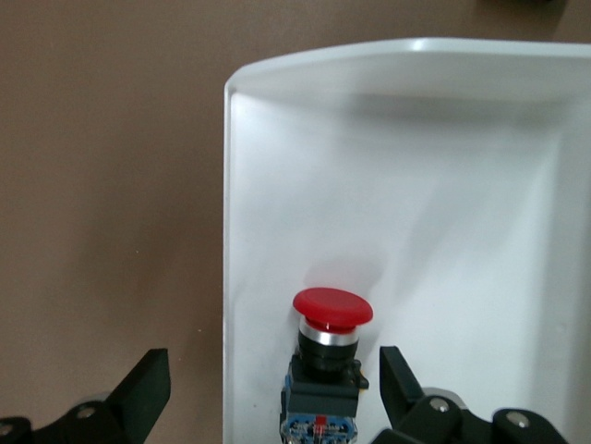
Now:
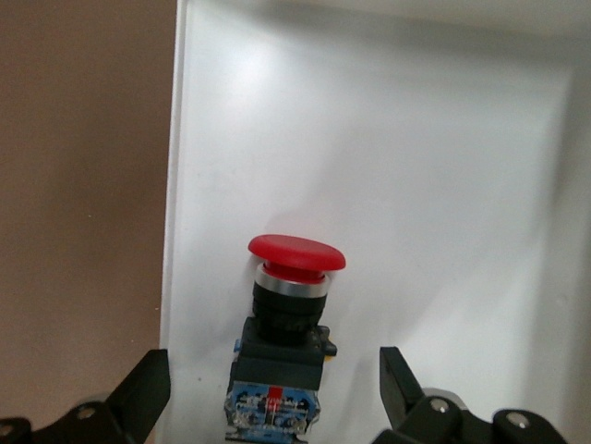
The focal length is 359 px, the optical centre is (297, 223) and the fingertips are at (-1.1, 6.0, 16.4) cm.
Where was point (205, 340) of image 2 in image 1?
[259, 376]
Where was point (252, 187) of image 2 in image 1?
[289, 247]
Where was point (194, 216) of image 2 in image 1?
[245, 276]
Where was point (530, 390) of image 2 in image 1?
[535, 402]
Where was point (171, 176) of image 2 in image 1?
[226, 245]
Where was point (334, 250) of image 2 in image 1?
[362, 301]
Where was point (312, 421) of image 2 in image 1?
[351, 441]
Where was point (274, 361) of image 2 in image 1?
[318, 396]
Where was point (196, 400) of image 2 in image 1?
[252, 423]
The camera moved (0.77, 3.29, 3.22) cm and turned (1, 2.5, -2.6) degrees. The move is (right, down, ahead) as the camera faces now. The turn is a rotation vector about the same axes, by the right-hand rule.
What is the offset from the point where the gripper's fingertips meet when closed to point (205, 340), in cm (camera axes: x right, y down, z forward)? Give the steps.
In image 1: (259, 376)
Lens distortion: small
Corrected for the turn = (259, 376) rotated by (-1, -2.5, 2.6) degrees = (236, 382)
Disparity in y = 382 - 340 = 42 px
Pixels from centre = 382 - 223 = 159 px
Depth = (focal length * move down - pixels from centre * move ahead) / disparity = (359 * 3.29 - 159 * 3.22) / 42 = (1181.11 - 511.98) / 42 = 669.13 / 42 = 15.9 cm
Right of the camera = (x - centre x) * depth / focal length = (205 - 297) * 15.9 / 359 = -4.1 cm
Down from the camera = (y - centre y) * depth / focal length = (340 - 223) * 15.9 / 359 = 5.2 cm
From the fingertips = (right, down, depth) - fingertips = (-4.1, 5.2, 15.9) - (-1.1, 6.0, 16.4) = (-3.0, -0.8, -0.5) cm
Would the fingertips close on that exact spot? maybe
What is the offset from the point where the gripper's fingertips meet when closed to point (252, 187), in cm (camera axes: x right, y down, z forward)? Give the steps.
In image 1: (289, 247)
Lens distortion: small
Corrected for the turn = (289, 247) rotated by (-1, -2.5, 2.6) degrees = (272, 253)
Disparity in y = 253 - 187 = 66 px
Pixels from centre = 253 - 223 = 30 px
Depth = (focal length * move down - pixels from centre * move ahead) / disparity = (359 * 3.29 - 30 * 3.22) / 66 = (1181.11 - 96.6) / 66 = 1084.51 / 66 = 16.4 cm
Right of the camera = (x - centre x) * depth / focal length = (252 - 297) * 16.4 / 359 = -2.1 cm
Down from the camera = (y - centre y) * depth / focal length = (187 - 223) * 16.4 / 359 = -1.6 cm
From the fingertips = (right, down, depth) - fingertips = (-2.1, -1.6, 16.4) - (-1.1, 6.0, 16.4) = (-1.0, -7.6, 0.0) cm
Would the fingertips close on that exact spot? no
